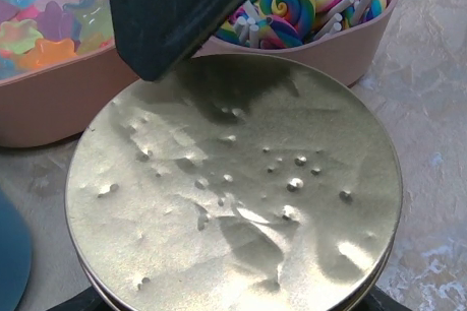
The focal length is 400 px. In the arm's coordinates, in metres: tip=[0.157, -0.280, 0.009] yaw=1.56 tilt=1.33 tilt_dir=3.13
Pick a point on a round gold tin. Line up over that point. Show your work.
Round gold tin: pixel (238, 195)
Where the gripper would land: (242, 279)
Gap right in the picture ≈ 0.001 m
Gap up in the picture ≈ -0.001 m
Picture right, in the arm's axes = (cos(yaw), sin(yaw)) = (cos(1.56), sin(1.56)) = (0.011, 1.000)
Picture up, in the arm's axes = (-sin(yaw), cos(yaw)) = (-1.000, 0.011)
Move = gap right · picture right + gap up · picture up = 0.001 · (0.011, 1.000) + (-0.001) · (-1.000, 0.011) = (0.001, 0.001) m
New position = tip + move = (0.157, -0.280) + (0.001, 0.001) = (0.158, -0.279) m
Distance to move = √(0.001² + 0.001²) = 0.001 m
Lined up before the move (within 0.02 m)? 0.001 < 0.02, so yes
